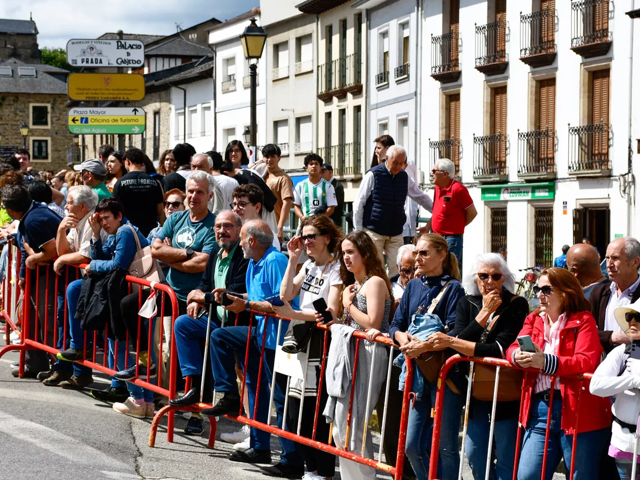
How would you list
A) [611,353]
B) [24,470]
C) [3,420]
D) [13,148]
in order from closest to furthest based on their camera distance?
[611,353] → [24,470] → [3,420] → [13,148]

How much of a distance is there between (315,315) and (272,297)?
1.73 feet

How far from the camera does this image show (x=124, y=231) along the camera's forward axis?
9051 mm

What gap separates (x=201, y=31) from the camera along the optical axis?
73066 mm

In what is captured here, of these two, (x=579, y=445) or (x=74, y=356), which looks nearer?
(x=579, y=445)

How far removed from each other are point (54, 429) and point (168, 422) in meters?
0.83

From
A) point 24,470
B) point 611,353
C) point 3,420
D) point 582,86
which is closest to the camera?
point 611,353

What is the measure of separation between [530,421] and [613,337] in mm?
1344

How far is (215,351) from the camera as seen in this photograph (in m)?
7.87

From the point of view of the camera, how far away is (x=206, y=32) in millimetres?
72819

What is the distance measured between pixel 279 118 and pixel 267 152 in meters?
36.3

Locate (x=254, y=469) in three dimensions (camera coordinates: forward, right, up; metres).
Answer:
(7.76, -0.45, -1.58)

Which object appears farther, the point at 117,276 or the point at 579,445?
the point at 117,276

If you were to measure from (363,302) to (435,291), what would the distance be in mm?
586

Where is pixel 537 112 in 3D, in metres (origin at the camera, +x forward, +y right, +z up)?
(31.56, 6.07, 3.55)

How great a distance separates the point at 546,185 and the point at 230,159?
61.8 ft

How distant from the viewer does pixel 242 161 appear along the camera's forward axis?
1333 centimetres

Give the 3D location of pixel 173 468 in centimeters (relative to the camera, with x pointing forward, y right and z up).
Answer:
(745, -97, -151)

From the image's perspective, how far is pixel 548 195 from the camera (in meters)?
30.7

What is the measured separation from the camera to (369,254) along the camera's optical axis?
7.05m

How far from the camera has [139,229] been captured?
36.9 feet

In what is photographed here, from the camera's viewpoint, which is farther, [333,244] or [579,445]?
[333,244]

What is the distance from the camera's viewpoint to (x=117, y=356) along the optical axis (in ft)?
30.2
